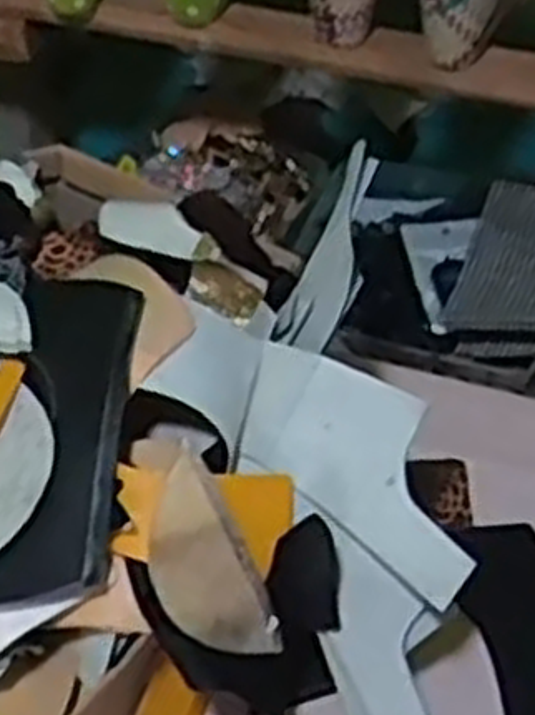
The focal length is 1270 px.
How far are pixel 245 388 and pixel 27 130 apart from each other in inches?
20.59

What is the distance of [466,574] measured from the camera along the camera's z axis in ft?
1.863

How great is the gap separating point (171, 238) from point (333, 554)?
20.3cm

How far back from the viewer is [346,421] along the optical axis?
1.933ft

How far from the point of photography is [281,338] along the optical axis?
635 mm

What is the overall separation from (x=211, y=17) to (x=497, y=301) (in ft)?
0.900

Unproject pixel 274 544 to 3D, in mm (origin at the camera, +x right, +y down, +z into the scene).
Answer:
(3, 86, 579)

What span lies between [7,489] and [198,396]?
96 millimetres

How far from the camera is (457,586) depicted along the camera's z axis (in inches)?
22.40

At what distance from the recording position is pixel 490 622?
68.1 centimetres

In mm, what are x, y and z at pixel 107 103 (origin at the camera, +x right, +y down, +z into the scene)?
(-157, -247, 1242)

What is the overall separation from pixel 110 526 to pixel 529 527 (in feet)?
0.904

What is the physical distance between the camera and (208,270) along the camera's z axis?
66.6 cm

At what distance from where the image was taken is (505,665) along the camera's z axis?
671mm

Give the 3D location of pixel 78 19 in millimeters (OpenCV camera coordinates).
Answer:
(-131, -234, 879)

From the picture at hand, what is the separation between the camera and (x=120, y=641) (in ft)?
1.831

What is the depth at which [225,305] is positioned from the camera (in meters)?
0.673

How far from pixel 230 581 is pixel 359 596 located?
0.069 metres
